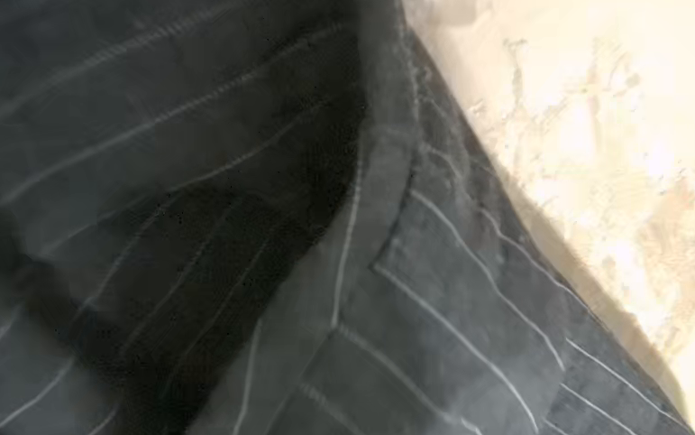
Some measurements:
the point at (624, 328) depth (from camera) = 23 centimetres
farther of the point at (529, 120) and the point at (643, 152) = the point at (643, 152)
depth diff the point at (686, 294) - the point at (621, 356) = 7 centimetres
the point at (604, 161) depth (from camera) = 21 centimetres
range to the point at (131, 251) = 13 centimetres
